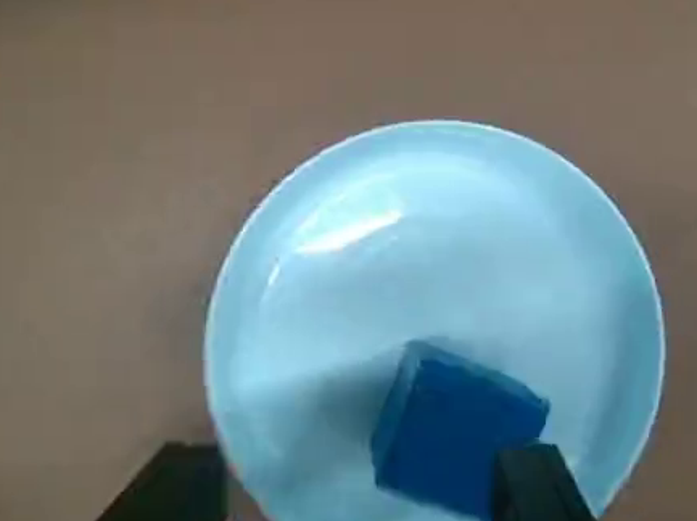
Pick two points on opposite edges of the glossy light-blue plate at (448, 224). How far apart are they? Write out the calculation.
Actual span ≈ 18.8 cm
Opposite edges: (235, 470), (632, 230)
Span in the image = √((632 − 235)² + (470 − 230)²) = 464 px
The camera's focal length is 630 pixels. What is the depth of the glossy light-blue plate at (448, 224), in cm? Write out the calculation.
Distance = focal length × actual span / span in the image = 630 × 18.8 / 464 = 25.5 cm
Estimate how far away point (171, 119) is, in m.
0.26
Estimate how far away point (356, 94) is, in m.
0.27
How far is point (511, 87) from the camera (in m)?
0.28
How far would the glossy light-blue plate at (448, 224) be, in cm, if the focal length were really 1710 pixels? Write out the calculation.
Distance = focal length × actual span / span in the image = 1710 × 18.8 / 464 = 69.3 cm
